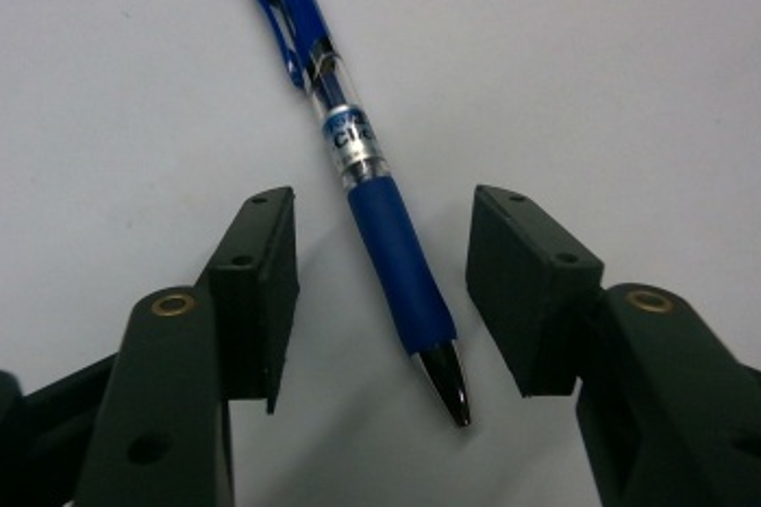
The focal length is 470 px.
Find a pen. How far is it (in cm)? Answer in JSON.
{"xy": [425, 323], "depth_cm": 9.8}
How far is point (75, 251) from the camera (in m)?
0.11
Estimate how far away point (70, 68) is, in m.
0.13
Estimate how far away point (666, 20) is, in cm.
13.2
